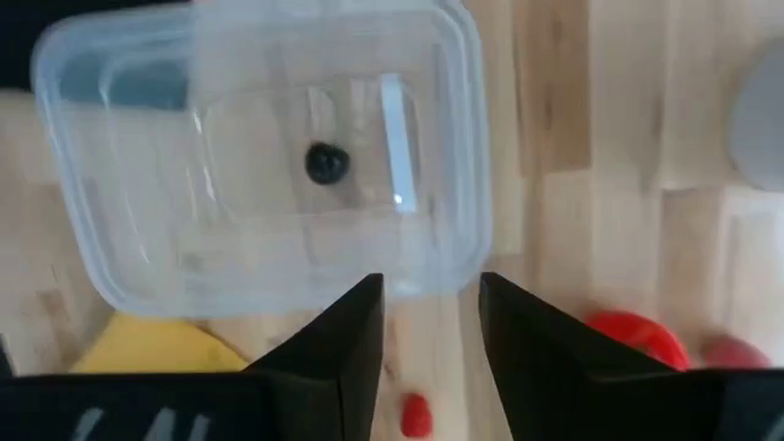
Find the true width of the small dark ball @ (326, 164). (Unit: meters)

0.025m

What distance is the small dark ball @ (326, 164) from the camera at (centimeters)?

23.1cm

